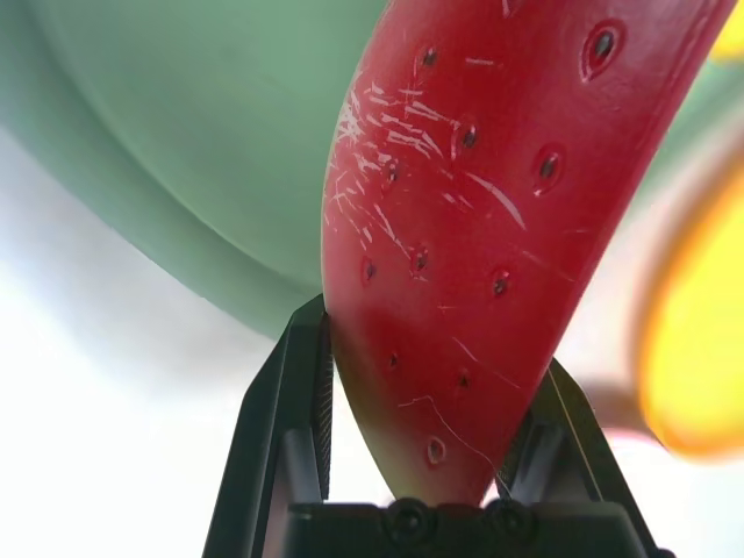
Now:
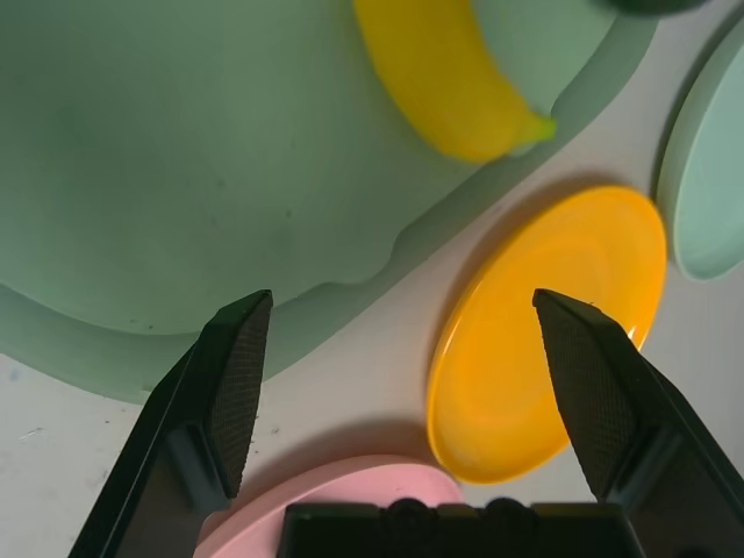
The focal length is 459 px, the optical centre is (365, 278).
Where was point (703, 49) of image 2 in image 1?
out of view
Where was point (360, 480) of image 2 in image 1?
hidden
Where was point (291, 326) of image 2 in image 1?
hidden
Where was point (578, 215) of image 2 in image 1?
out of view
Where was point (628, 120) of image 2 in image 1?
out of view
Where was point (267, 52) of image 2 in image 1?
out of view
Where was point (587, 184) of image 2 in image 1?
out of view
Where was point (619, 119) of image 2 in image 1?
out of view
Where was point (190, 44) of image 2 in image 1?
out of view
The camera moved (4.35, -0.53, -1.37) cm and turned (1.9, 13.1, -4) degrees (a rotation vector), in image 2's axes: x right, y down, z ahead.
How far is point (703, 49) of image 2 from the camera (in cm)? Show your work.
Match in image 1: out of view, so can't triangulate
Estimated depth ~ 24.4 cm
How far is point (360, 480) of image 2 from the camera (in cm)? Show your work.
Match in image 1: hidden, so can't triangulate
Estimated depth ~ 22.8 cm
